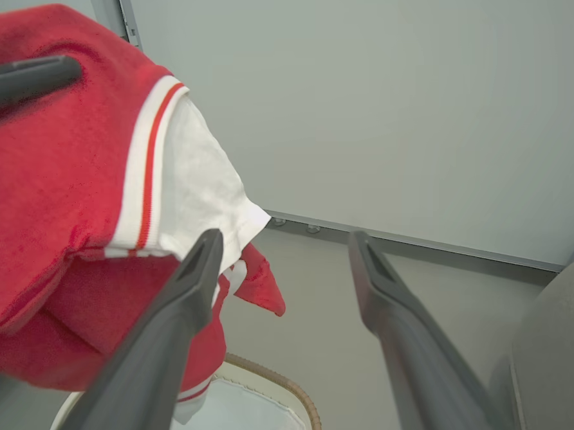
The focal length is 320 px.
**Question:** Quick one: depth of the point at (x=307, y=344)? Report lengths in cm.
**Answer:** 60.2cm or so.

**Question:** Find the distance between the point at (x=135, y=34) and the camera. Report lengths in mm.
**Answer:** Its depth is about 658mm.

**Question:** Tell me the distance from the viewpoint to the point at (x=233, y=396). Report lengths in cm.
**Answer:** The depth is 43.4cm.

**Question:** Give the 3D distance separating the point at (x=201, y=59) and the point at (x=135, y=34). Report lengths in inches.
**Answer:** approx 6.3in

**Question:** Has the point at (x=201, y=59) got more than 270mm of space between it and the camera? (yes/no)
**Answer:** Yes.

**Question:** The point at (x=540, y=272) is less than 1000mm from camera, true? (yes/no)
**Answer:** Yes.

